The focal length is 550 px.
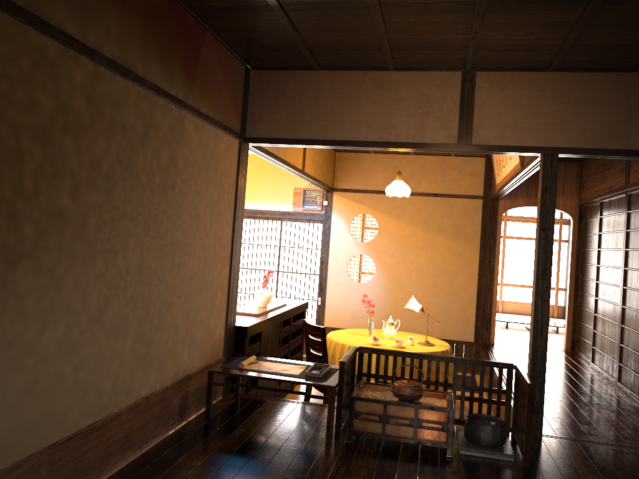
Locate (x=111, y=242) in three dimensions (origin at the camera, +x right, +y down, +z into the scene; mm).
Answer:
(-1023, 96, 2718)

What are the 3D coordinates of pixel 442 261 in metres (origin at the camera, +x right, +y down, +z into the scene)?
(1.74, 0.54, 7.85)

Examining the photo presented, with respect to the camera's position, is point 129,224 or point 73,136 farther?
point 129,224

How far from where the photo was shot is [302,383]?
142 inches

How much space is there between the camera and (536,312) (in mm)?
3911

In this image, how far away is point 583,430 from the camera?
13.5ft

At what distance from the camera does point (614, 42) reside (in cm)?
338

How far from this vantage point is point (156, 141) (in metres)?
3.08

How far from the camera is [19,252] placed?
6.97 feet

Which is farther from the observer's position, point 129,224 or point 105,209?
point 129,224

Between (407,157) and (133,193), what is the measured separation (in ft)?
18.6

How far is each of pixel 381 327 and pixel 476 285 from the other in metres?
1.47

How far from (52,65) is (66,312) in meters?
1.04

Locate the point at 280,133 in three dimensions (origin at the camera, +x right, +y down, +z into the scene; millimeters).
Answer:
(-308, -709, 4366)

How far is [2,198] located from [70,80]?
0.62 meters

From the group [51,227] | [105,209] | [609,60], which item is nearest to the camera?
[51,227]

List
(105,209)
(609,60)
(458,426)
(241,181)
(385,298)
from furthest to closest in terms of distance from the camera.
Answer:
(385,298)
(241,181)
(458,426)
(609,60)
(105,209)

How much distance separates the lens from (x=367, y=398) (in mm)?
3478

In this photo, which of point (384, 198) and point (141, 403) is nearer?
point (141, 403)

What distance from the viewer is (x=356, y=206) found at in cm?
814

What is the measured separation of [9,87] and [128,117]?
31.2 inches

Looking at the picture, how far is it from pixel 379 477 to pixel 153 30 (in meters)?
2.72

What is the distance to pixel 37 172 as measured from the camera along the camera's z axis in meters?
2.19
